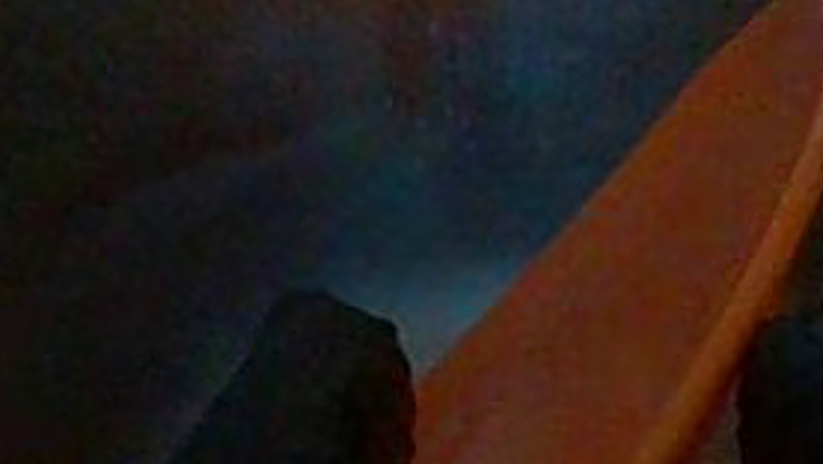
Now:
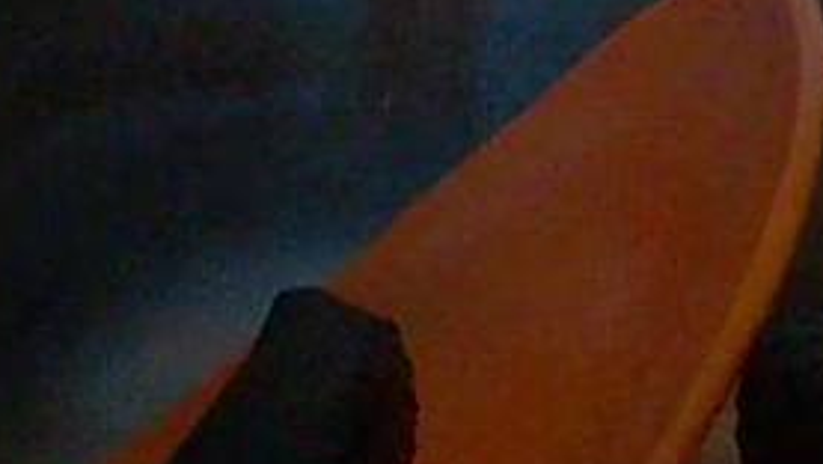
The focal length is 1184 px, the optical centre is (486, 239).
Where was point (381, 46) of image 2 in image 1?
[405, 69]
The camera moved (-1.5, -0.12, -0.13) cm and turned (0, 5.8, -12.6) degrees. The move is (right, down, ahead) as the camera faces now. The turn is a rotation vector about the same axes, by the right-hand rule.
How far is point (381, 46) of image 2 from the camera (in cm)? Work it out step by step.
In image 1: (405, 69)
Lens distortion: small
Without the rotation = (405, 69) rotated by (0, -5.8, 12.6) degrees = (324, 40)
Disparity in x = 324 − 381 = -57 px
Pixels from centre = 324 − 486 = -162 px
Depth = (focal length × move right − pixels from centre × move ahead) / disparity = (1184 × (-1.5) − (-162) × (-0.13)) / (-57) = (-1776 − 21.06) / (-57) = -1797.06 / (-57) = 31.5 cm
